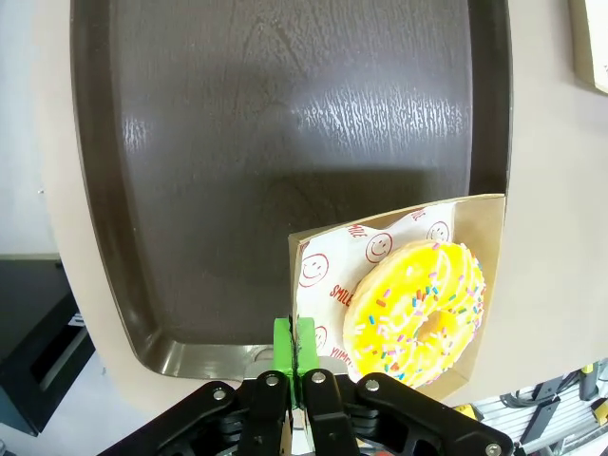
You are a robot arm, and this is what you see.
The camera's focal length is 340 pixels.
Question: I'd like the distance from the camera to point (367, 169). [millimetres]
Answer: 225

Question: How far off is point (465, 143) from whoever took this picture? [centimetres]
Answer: 21.8

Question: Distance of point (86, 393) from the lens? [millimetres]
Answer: 1465

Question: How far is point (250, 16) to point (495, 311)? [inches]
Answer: 12.2

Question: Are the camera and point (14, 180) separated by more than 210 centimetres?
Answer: no

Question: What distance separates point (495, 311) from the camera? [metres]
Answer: 0.275

